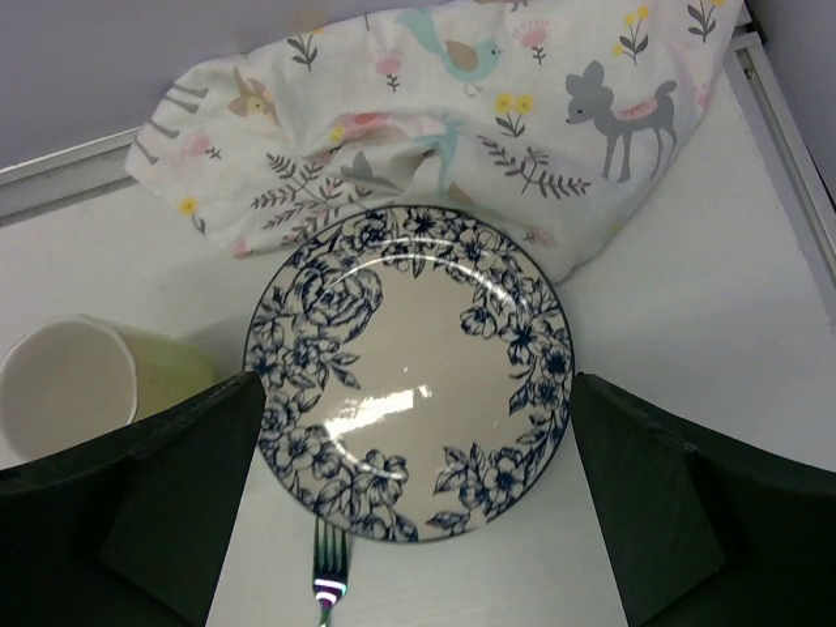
How far is it from the fingertips to the cloth near (444, 106)? Reply in plain English. The cloth near (444, 106) sits 284 millimeters from the gripper's fingertips.
How far does the TCP still need to travel forward to reach the level of the cup near (64, 385)? Reply in plain English. The gripper's remaining advance to be level with the cup near (64, 385) is 64 millimeters.
L/R offset to the cup near (64, 385) from the tips? Reply in plain English. Measured left/right from the fingertips, the cup near (64, 385) sits 186 millimeters left.
